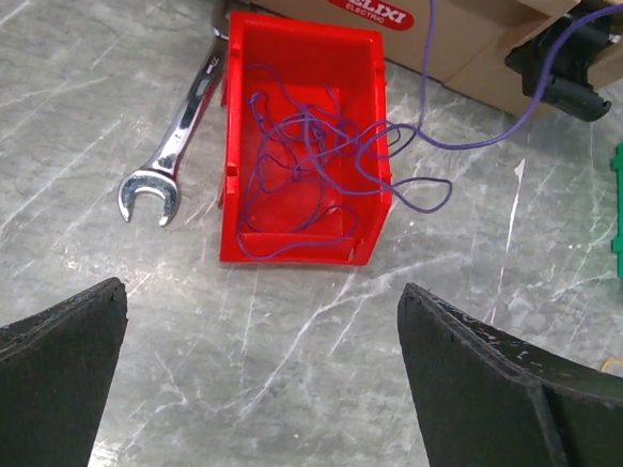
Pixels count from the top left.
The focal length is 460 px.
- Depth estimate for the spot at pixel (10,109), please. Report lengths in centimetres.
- The depth is 35.3 centimetres.
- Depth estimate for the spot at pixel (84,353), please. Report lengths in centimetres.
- The depth is 11.2 centimetres.
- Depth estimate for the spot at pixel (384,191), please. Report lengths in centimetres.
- The depth is 34.3 centimetres.
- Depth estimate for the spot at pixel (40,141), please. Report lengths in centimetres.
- The depth is 35.5 centimetres.
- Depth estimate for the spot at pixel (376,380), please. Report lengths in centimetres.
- The depth is 39.6 centimetres.
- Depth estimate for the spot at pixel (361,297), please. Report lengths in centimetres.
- The depth is 40.6 centimetres.
